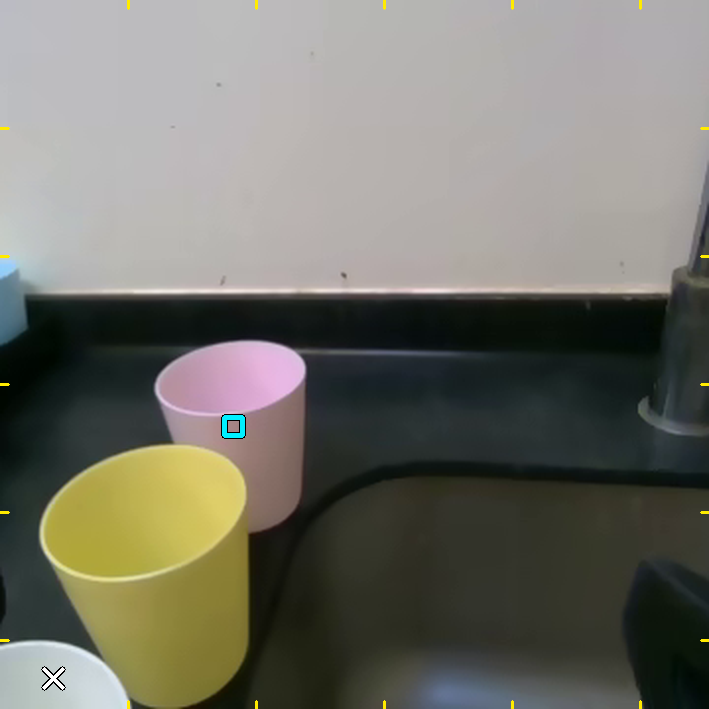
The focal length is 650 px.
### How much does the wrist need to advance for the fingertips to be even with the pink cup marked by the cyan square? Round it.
17 cm

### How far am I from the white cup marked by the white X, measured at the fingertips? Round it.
13 cm

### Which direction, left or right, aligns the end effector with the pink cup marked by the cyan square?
left

